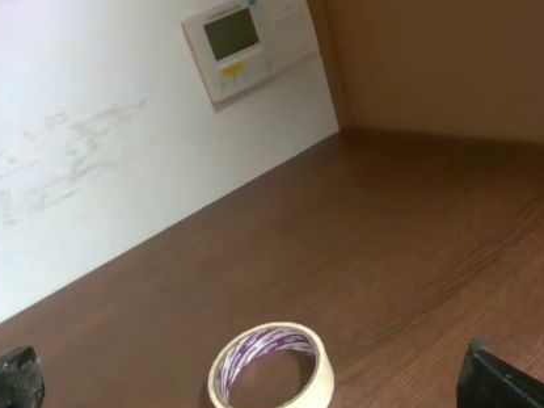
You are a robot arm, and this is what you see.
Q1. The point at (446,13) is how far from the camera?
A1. About 0.545 metres.

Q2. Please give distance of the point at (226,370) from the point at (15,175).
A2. About 0.392 metres.

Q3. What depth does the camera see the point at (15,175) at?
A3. About 0.527 metres.

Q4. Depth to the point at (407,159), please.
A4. About 0.596 metres.

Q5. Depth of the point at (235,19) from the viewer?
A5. About 0.643 metres.

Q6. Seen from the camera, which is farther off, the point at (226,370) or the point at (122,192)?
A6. The point at (122,192).

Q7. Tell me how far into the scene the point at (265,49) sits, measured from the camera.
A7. About 0.680 metres.

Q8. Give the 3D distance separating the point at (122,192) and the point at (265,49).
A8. About 0.316 metres.

